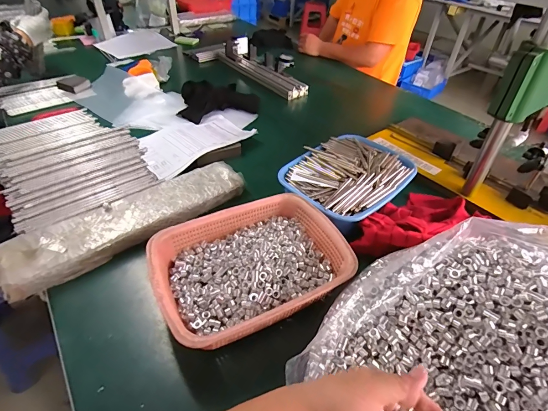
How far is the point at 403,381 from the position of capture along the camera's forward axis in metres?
0.308

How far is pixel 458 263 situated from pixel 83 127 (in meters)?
0.923

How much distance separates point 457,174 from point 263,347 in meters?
0.607

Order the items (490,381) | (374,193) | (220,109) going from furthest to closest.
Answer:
1. (220,109)
2. (374,193)
3. (490,381)

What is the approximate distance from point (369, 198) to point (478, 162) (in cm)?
25.0

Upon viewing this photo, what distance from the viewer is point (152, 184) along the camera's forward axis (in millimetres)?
671

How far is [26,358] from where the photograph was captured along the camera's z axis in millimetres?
1041

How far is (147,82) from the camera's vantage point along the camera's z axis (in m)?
1.053

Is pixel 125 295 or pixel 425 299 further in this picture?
pixel 125 295

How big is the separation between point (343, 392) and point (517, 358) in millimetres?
218

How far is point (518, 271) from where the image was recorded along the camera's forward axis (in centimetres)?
42.0

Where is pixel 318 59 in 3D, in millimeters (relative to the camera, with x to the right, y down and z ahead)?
(197, -638, 1399)

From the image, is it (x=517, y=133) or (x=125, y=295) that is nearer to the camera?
(x=125, y=295)

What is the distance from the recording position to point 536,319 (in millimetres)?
363

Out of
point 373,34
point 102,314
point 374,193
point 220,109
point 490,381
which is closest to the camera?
point 490,381

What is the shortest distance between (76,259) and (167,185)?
0.715 feet

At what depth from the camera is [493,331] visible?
377mm

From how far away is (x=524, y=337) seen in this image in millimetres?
370

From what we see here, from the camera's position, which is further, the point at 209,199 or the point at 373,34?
the point at 373,34

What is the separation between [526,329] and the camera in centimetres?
37.0

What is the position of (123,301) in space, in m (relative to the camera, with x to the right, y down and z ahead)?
(-0.229, 0.145, 0.500)

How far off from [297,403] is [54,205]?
1.763 ft

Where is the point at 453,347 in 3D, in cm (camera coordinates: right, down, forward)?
(21.9, 17.2, 39.4)
